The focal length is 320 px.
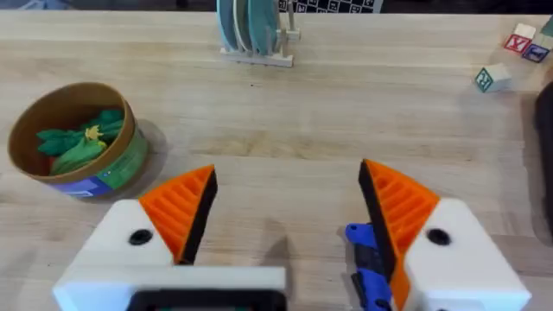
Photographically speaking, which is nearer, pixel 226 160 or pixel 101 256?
pixel 101 256

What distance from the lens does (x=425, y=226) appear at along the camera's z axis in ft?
0.408

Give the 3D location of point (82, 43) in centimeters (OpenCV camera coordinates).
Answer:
(-37.2, -20.2, 59.4)

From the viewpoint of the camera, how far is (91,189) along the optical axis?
15.27 inches

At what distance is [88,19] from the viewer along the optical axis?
2.058 ft

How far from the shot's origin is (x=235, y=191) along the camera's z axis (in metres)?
0.433

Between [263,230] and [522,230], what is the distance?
12.60 inches

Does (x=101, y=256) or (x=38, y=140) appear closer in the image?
(x=101, y=256)

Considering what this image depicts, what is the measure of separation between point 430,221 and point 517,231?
1.172 feet

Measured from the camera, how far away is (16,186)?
1.489ft

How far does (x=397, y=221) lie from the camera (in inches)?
5.21

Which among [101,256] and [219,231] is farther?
[219,231]

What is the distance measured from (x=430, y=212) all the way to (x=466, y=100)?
0.431 metres

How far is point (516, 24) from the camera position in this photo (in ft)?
1.832

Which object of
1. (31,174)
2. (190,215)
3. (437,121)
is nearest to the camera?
(190,215)

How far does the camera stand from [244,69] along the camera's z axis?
54.1cm

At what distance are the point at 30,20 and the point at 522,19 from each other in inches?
36.88

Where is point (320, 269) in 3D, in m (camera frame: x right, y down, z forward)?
(0.048, 0.142, 0.379)

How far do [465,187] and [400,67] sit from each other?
220 mm

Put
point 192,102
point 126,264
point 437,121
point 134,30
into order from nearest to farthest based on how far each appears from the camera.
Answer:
1. point 126,264
2. point 437,121
3. point 192,102
4. point 134,30

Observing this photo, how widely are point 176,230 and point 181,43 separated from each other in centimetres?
52.7

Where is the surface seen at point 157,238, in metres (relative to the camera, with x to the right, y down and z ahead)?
(-0.045, 0.032, 0.116)

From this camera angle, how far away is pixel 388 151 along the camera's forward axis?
451 mm
